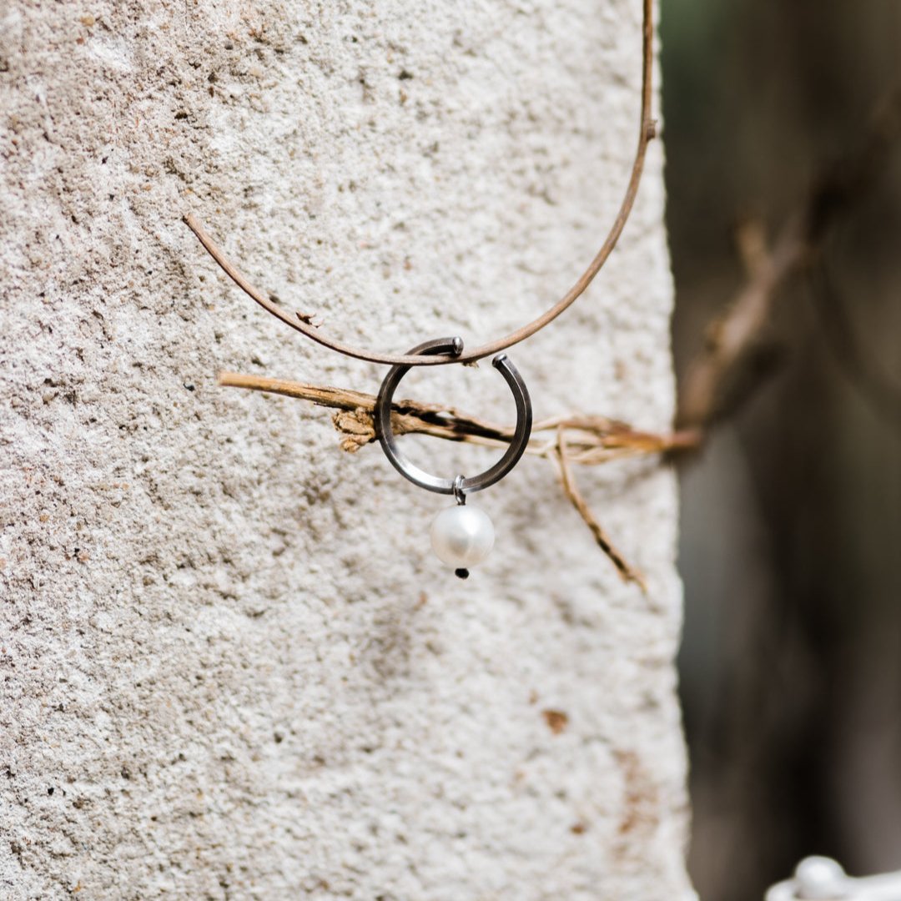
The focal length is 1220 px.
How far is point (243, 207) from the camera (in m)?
0.167
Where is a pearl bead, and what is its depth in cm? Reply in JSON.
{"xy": [462, 536], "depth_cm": 15.9}
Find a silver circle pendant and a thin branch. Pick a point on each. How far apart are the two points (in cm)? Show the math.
Silver circle pendant: at (460, 521), depth ≈ 15.9 cm
Thin branch: at (468, 426), depth ≈ 16.8 cm
Offset in the image plane ≈ 1.3 cm
Depth offset = 16.8 - 15.9 = 0.9 cm
Total distance = √(offset in the image plane² + depth offset²) = √(1.3² + 0.9²) = 1.6 cm
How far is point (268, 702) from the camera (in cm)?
17.1
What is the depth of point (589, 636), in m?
0.192
